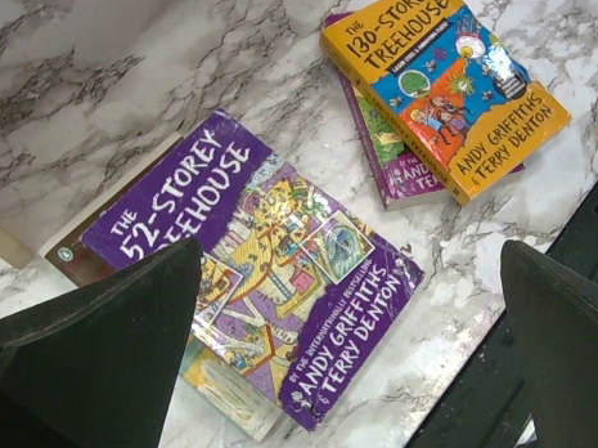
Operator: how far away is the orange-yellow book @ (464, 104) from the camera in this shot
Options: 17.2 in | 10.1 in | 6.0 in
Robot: 17.2 in
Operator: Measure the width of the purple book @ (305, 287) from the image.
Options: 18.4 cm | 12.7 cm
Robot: 12.7 cm
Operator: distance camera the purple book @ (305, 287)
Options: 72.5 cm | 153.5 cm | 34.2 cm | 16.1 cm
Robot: 34.2 cm
